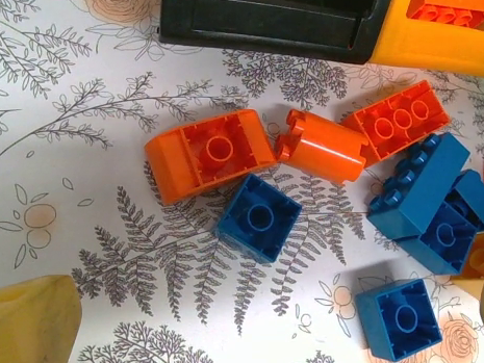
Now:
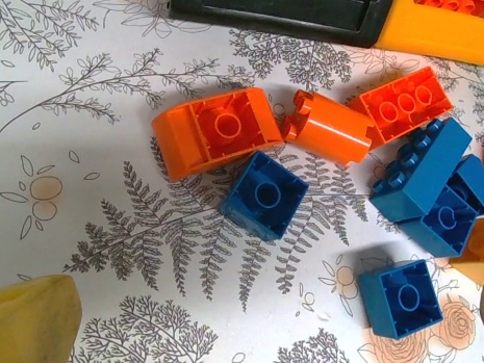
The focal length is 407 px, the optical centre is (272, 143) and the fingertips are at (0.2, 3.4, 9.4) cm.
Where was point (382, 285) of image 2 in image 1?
[378, 306]
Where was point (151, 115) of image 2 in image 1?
[144, 140]
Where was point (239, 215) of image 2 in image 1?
[232, 239]
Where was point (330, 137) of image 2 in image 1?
[324, 157]
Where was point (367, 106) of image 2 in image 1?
[362, 123]
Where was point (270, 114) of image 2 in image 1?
[262, 135]
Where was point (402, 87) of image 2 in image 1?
[398, 103]
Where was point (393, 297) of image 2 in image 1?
[390, 319]
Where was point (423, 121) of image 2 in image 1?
[420, 136]
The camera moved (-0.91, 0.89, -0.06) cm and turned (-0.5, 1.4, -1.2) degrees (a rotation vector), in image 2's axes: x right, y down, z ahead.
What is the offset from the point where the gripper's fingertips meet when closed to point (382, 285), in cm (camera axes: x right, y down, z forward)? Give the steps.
Match in image 1: (378, 306)
Lens distortion: small
Without the rotation = (378, 306) rotated by (0.5, -1.4, 1.2) degrees = (364, 303)
Parallax in x = 364 - 382 = -18 px
Pixels from centre = 364 - 272 = 92 px
Depth = (focal length · move right - pixels from centre · move ahead) / parallax = (407 · (-0.91) - 92 · (-0.06)) / (-18) = (-370.37 - (-5.52)) / (-18) = -364.85 / (-18) = 20.3 cm
Right of the camera = (x - centre x) · depth / focal length = (382 - 272) · 20.3 / 407 = 5.5 cm
Down from the camera = (y - centre y) · depth / focal length = (285 - 143) · 20.3 / 407 = 7.1 cm
Offset = (right, down, depth) - fingertips = (5.5, 7.1, 20.3) - (0.2, 3.4, 9.4) = (5.3, 3.7, 10.9) cm
Between the fingers? no
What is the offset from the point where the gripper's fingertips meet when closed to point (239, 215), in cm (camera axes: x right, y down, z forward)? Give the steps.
Match in image 1: (232, 239)
Lens distortion: small
Without the rotation = (232, 239) rotated by (0.5, -1.4, 1.2) degrees = (220, 235)
Parallax in y = 235 - 215 = 20 px
Pixels from centre = 235 - 143 = 92 px
Depth = (focal length · move down - pixels from centre · move ahead) / parallax = (407 · 0.89 - 92 · (-0.06)) / 20 = (362.23 - (-5.52)) / 20 = 367.75 / 20 = 18.4 cm
Right of the camera = (x - centre x) · depth / focal length = (239 - 272) · 18.4 / 407 = -1.5 cm
Down from the camera = (y - centre y) · depth / focal length = (215 - 143) · 18.4 / 407 = 3.3 cm
Offset = (right, down, depth) - fingertips = (-1.5, 3.3, 18.4) - (0.2, 3.4, 9.4) = (-1.7, -0.1, 9.0) cm
Between the fingers? no
